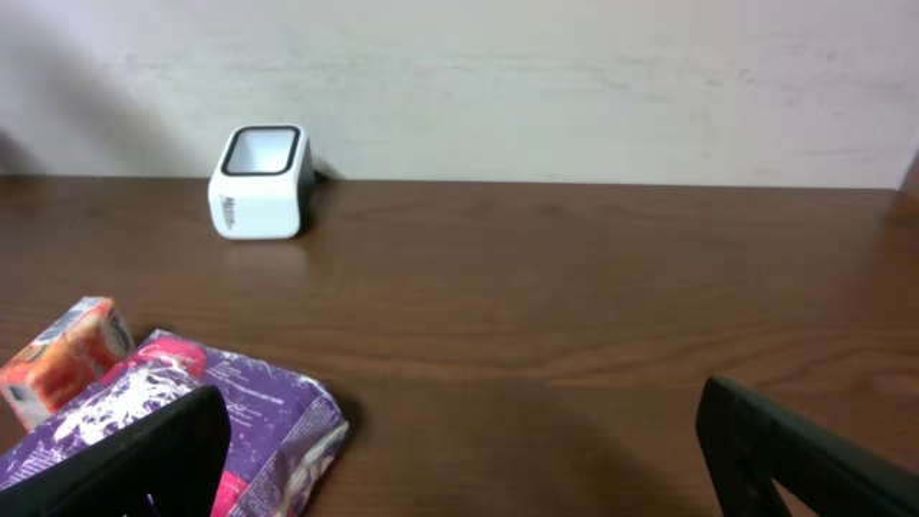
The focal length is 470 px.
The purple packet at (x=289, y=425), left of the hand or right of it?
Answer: The purple packet at (x=289, y=425)? left.
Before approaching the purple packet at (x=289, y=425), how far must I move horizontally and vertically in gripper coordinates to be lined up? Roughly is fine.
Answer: It's 3 inches left and 4 inches down in the gripper's frame.
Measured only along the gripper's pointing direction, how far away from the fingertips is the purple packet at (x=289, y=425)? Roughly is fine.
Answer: The purple packet at (x=289, y=425): 4 inches.
